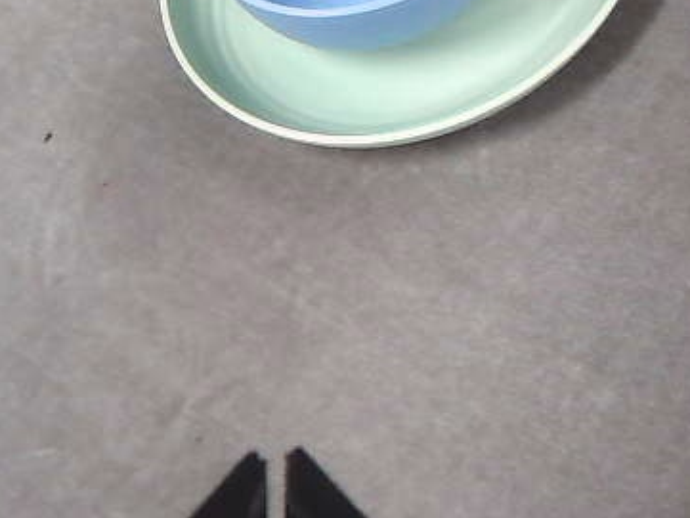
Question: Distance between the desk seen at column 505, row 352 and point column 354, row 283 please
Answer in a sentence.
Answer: The desk seen at column 505, row 352 and point column 354, row 283 are 0.061 m apart.

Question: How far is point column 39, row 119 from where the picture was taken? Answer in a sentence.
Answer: Point column 39, row 119 lies at roughly 0.397 m from the camera.

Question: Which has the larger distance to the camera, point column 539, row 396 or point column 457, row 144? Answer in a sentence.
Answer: Looking at point column 539, row 396 and point column 457, row 144, the one further back is point column 457, row 144.

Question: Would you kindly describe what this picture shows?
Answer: A blue bowl-like dish sits on a pale green plate at the top of a mottled grey surface, with the dark tips of a gripper at the bottom edge.

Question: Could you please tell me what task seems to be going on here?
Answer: The gripper may be about to handle the dishes, though it isn't holding anything in view.

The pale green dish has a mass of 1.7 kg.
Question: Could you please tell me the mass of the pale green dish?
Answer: 1.7 kg

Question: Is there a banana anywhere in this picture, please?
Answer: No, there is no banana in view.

